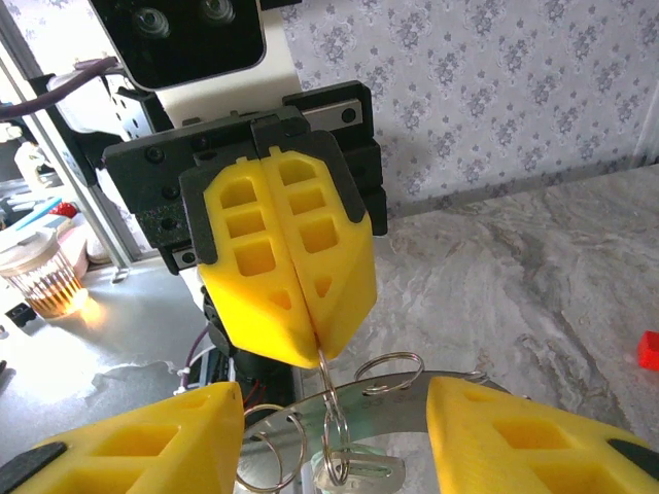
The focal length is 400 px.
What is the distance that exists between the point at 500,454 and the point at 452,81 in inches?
26.96

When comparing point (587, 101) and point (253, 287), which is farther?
point (587, 101)

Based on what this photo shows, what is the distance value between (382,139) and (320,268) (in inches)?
24.44

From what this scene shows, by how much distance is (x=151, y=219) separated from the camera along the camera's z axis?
0.504 ft

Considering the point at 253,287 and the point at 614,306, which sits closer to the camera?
the point at 253,287

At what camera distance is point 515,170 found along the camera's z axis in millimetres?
770

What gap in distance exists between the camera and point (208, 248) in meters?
0.112

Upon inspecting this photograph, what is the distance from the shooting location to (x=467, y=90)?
26.10 inches

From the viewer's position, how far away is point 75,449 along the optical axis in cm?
6.3

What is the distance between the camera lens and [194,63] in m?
0.126

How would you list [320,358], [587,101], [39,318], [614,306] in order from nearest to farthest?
1. [320,358]
2. [614,306]
3. [39,318]
4. [587,101]

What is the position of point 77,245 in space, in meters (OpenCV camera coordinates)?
(-0.470, -0.004, 0.740)

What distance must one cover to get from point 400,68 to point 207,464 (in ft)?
2.143

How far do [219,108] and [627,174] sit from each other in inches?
32.12

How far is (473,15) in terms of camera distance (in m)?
0.597

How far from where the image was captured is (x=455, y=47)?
0.620 metres

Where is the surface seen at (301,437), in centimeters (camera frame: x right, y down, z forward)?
(-0.8, 5.2, 10.9)
